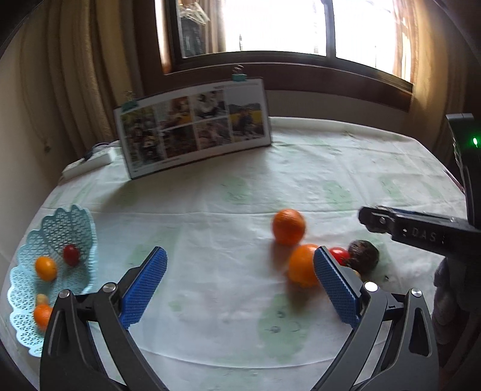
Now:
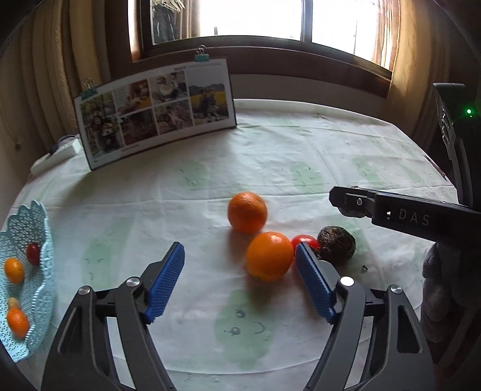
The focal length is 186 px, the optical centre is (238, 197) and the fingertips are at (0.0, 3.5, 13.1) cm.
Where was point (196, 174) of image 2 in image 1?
[239, 189]
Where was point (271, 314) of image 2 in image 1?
[307, 315]
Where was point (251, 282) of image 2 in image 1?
[291, 287]
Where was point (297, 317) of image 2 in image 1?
[328, 318]
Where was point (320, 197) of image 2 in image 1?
[350, 213]
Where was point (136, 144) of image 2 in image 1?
[177, 158]
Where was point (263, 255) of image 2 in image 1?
[303, 264]
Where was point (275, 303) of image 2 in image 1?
[311, 306]
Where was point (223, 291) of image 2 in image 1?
[267, 295]
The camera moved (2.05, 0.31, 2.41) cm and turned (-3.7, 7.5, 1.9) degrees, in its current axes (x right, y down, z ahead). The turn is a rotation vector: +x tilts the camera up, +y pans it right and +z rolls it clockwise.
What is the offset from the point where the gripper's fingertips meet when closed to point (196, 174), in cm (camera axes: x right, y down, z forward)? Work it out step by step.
Match in image 1: (239, 189)
Lens distortion: small
With the camera's turn undone = (239, 189) rotated by (3.7, -7.5, -1.9) degrees = (214, 177)
Shift in x = 214 - 196 = 18 px
Pixels from centre = 214 - 238 = -24 px
Depth = (focal length × move right - pixels from centre × move ahead) / shift = (186 × 2.05 - (-24) × 2.41) / 18 = (381.3 - (-57.84)) / 18 = 439.14 / 18 = 24.4 cm
Right of the camera ≈ -5.7 cm
Down from the camera ≈ -3.1 cm
Offset = (right, down, depth) - fingertips = (-5.7, -3.1, 24.4) - (0.0, 3.5, 13.1) = (-5.7, -6.6, 11.3) cm
Between the fingers? no
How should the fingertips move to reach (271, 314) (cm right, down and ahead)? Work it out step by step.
Match in image 1: (307, 315)
Lens distortion: too large to triangulate
Depth ≈ 12.2 cm
Right of the camera ≈ 2.5 cm
Down from the camera ≈ 9.1 cm
Offset = (right, down, depth) - fingertips = (2.5, 9.1, 12.2) - (0.0, 3.5, 13.1) = (2.5, 5.6, -0.9) cm
Between the fingers? no
